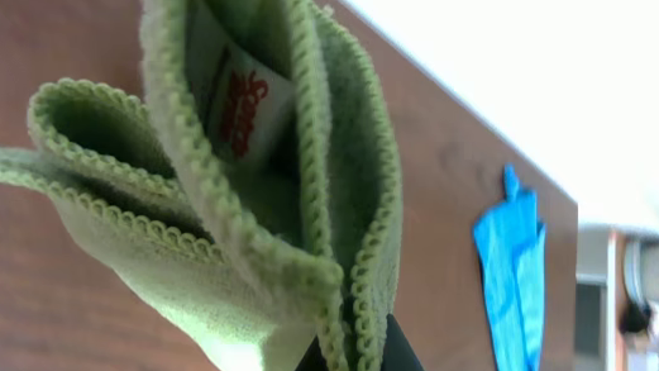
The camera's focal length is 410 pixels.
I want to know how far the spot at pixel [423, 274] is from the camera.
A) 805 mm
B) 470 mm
B
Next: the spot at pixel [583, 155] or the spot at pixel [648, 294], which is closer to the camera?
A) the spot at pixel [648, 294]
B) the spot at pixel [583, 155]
B
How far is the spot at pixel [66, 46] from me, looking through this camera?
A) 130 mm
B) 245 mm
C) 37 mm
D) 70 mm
B
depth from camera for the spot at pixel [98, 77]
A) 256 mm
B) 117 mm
A
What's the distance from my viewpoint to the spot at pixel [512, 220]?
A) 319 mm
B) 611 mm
B
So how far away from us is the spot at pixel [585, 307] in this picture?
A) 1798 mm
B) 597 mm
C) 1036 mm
C
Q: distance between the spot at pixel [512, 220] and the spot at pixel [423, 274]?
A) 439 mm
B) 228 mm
B
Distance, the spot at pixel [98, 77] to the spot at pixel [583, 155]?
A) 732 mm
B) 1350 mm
A
